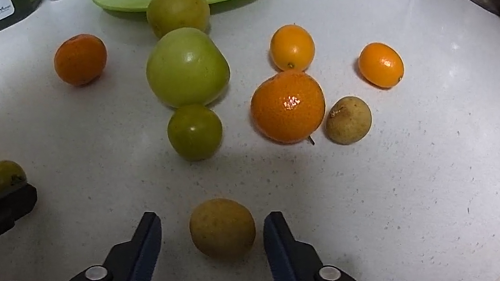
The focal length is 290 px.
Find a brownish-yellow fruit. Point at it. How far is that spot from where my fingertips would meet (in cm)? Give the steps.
Where the fingertips would meet: pixel (214, 220), depth ≈ 12.9 cm
Brownish-yellow fruit: pixel (222, 227), depth ≈ 11.0 cm
Forward = object depth − fingertip depth = 11.0 − 12.9 = -1.9 cm
Right of the fingertips ≈ 0.3 cm
Down from the fingertips ≈ -0.2 cm
Total distance = √(forward² + right² + down²) = √((-1.9)² + 0.3² + (-0.2)²) = 1.9 cm
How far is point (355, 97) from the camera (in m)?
0.148
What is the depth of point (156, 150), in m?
0.165
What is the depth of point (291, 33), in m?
0.182
